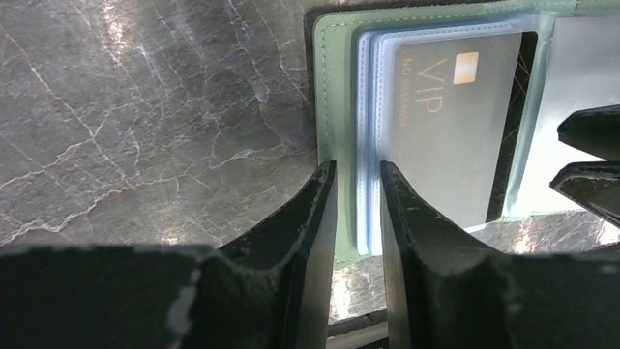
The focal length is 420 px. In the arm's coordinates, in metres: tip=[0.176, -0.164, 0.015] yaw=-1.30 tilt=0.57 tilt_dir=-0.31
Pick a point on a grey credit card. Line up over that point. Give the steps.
Grey credit card: at (460, 77)
Going straight down, the gripper lands at: (354, 167)
Offset right in the picture ≈ 0.040 m
Offset up in the picture ≈ 0.031 m
Picture right, in the arm's axes = (cos(yaw), sin(yaw)) = (cos(-1.30), sin(-1.30)) = (0.267, -0.964)
Picture up, in the arm's axes = (-sin(yaw), cos(yaw)) = (0.964, 0.267)
Move = offset right · picture right + offset up · picture up = 0.040 · (0.267, -0.964) + 0.031 · (0.964, 0.267) = (0.041, -0.030) m
Target = tip + move = (0.176, -0.164) + (0.041, -0.030) = (0.217, -0.194) m
Distance to move = √(0.041² + (-0.030)²) = 0.051 m
Already lined up (within 0.02 m)? 0.051 ≥ 0.02, so no
